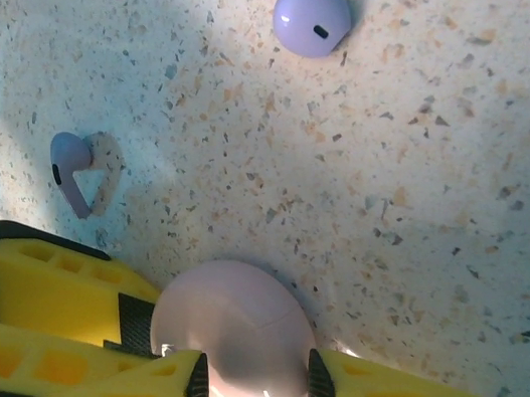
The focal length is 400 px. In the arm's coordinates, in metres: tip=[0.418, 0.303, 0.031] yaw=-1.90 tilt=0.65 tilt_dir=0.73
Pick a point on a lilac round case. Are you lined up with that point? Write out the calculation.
Lilac round case: at (313, 15)
Where the gripper would land if it went straight down: (258, 367)
Offset right in the image ≈ 0.010 m
Offset up in the image ≈ 0.079 m
Image right, in the arm's axes = (cos(yaw), sin(yaw)) = (cos(-1.90), sin(-1.90)) = (-0.323, -0.946)
Image up, in the arm's axes = (-sin(yaw), cos(yaw)) = (0.946, -0.323)
Move = offset right · image right + offset up · image up = 0.010 · (-0.323, -0.946) + 0.079 · (0.946, -0.323) = (0.072, -0.035) m
Goal = tip + move = (0.418, 0.303) + (0.072, -0.035) = (0.490, 0.268) m
Length of the move = √(0.072² + (-0.035)²) = 0.080 m
Lined up (within 0.02 m)? 0.080 ≥ 0.02, so no
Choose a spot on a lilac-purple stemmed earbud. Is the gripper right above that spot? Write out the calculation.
Lilac-purple stemmed earbud: at (70, 152)
Where the gripper would land if it went straight down: (258, 367)
Offset right in the image ≈ -0.088 m
Offset up in the image ≈ 0.052 m
Image right, in the arm's axes = (cos(yaw), sin(yaw)) = (cos(-1.90), sin(-1.90)) = (-0.323, -0.946)
Image up, in the arm's axes = (-sin(yaw), cos(yaw)) = (0.946, -0.323)
Move = offset right · image right + offset up · image up = -0.088 · (-0.323, -0.946) + 0.052 · (0.946, -0.323) = (0.078, 0.066) m
Goal = tip + move = (0.418, 0.303) + (0.078, 0.066) = (0.496, 0.369) m
Length of the move = √(0.078² + 0.066²) = 0.102 m
Lined up (within 0.02 m)? 0.102 ≥ 0.02, so no
